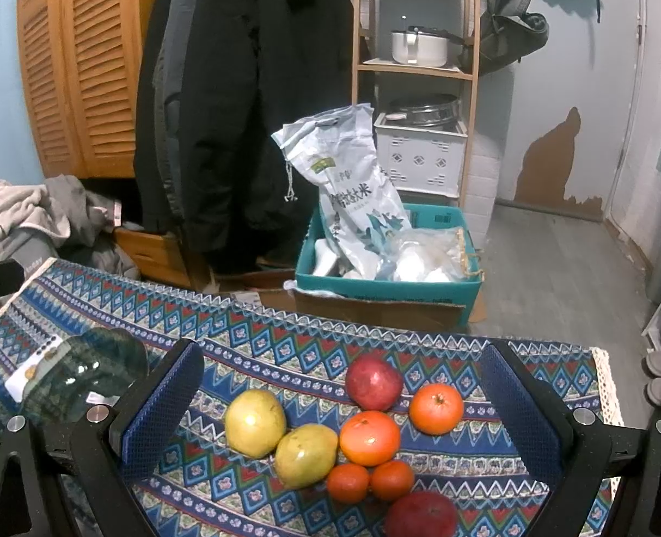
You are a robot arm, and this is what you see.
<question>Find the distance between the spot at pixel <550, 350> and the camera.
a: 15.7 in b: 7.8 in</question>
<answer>a</answer>
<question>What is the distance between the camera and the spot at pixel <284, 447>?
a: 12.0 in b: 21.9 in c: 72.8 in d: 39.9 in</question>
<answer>a</answer>
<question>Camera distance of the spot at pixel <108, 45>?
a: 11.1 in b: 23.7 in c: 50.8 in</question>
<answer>b</answer>
